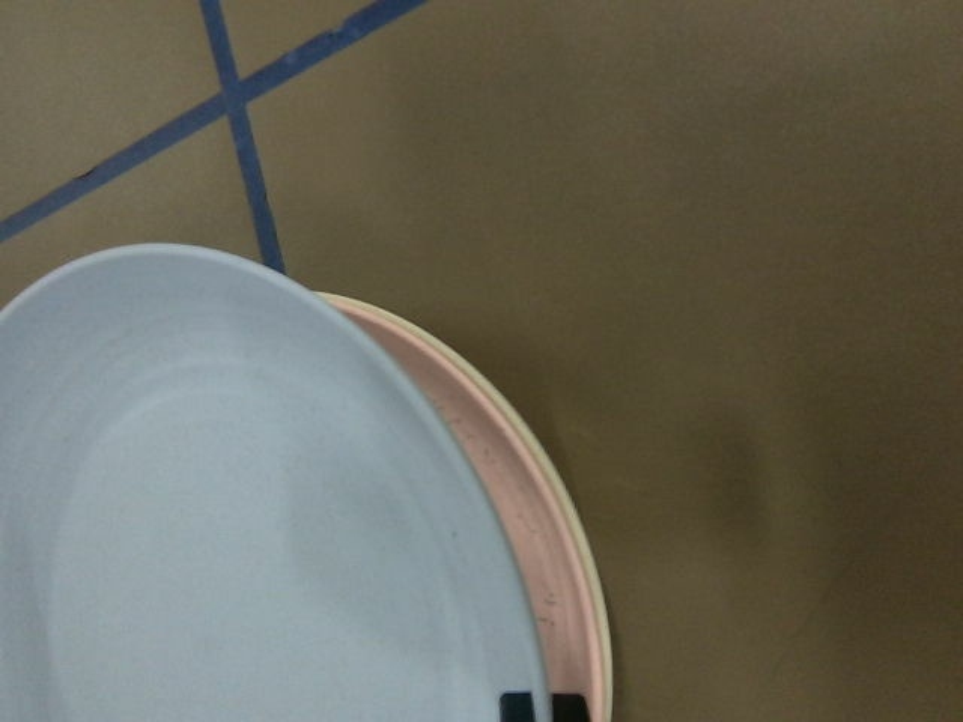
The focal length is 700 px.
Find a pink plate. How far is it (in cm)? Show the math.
Location: (509, 459)
Endpoints: (404, 321), (612, 682)
Size in pixels = sqrt((612 - 404)**2 + (682 - 321)**2) = 417 px
Physical size ~ 12.3 cm
Distance = focal length * physical size / size in pixels = 700 * 12.3 / 417 = 20.6 cm
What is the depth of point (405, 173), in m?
0.249
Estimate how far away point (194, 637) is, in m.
0.198
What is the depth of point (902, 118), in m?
0.186
